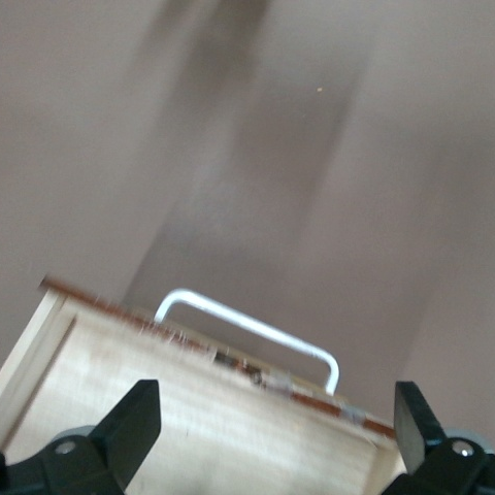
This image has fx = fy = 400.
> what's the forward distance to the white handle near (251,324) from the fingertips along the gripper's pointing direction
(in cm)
32.1
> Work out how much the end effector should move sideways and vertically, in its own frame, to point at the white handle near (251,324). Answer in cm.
left 5.3 / down 5.5
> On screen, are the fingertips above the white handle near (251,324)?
no
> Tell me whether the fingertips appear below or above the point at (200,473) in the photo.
above
